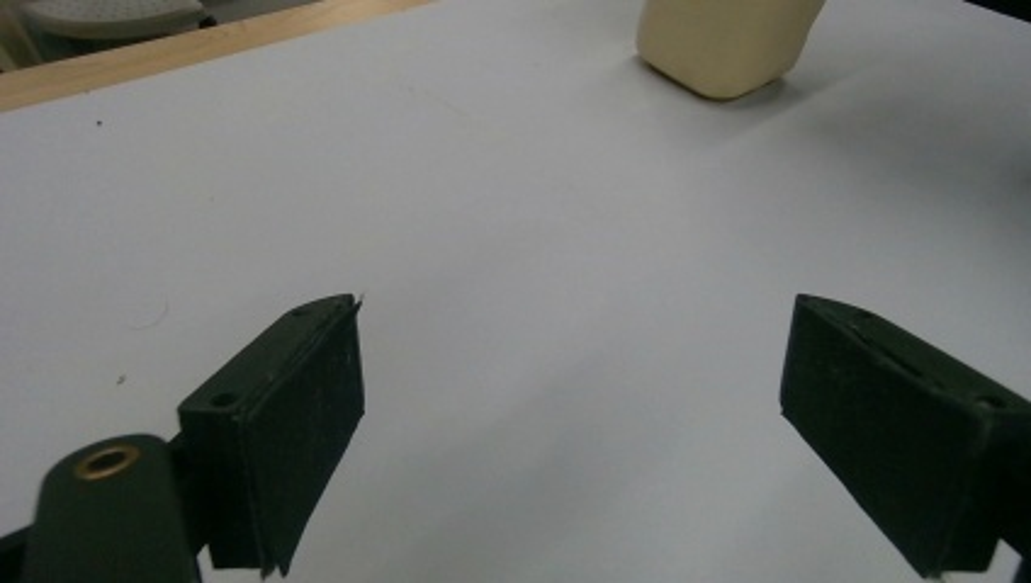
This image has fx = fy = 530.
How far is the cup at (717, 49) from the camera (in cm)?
30.2
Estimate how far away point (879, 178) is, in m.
0.27
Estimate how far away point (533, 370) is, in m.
0.19
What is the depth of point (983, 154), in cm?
29.0
